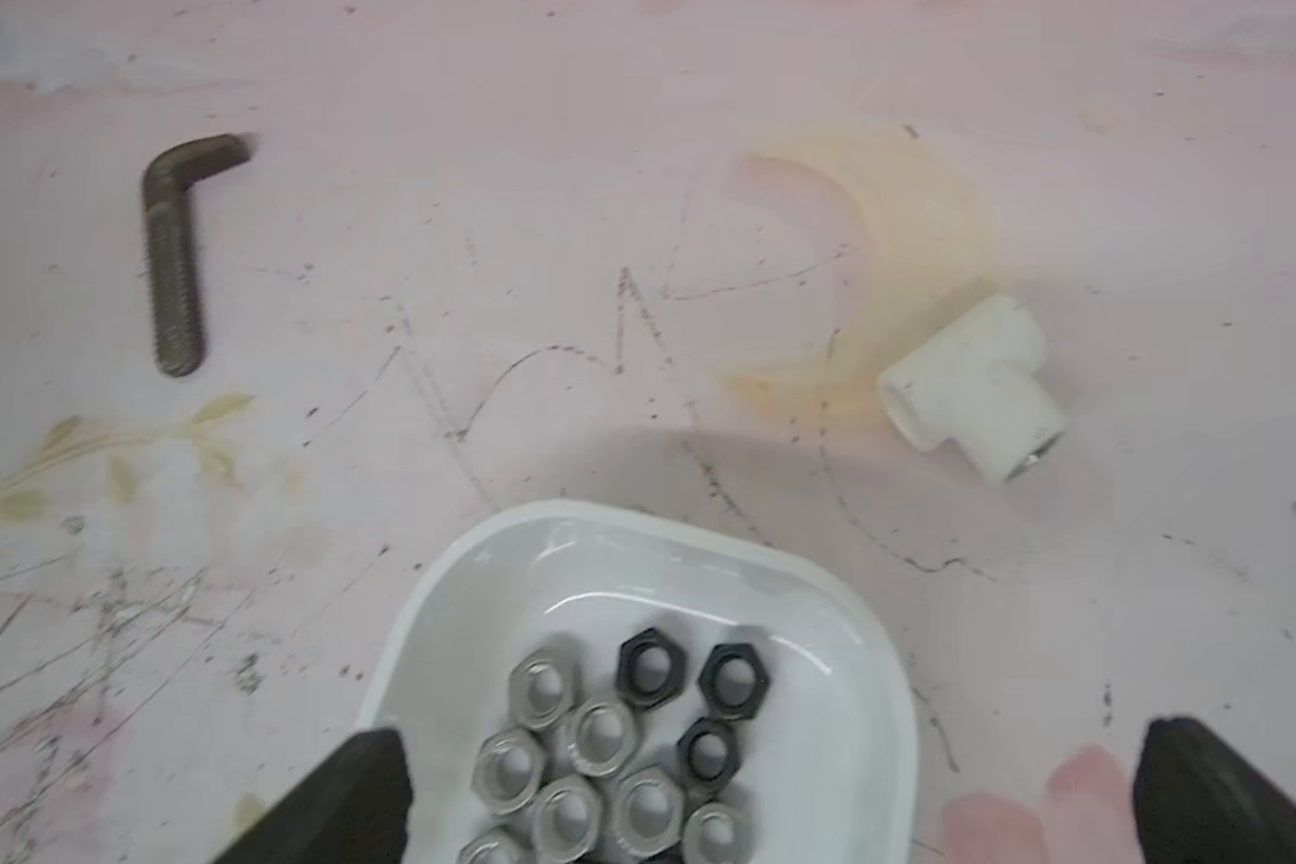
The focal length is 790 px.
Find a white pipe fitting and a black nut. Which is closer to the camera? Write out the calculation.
White pipe fitting: pixel (976, 386), depth ≈ 33.9 cm
Black nut: pixel (732, 680), depth ≈ 29.6 cm
Depths: 29.6 < 33.9
Closer to the camera: black nut
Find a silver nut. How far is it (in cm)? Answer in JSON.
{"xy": [496, 863], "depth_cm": 27.8}
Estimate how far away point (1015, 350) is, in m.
0.34
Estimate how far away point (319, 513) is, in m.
0.36
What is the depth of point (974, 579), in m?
0.33
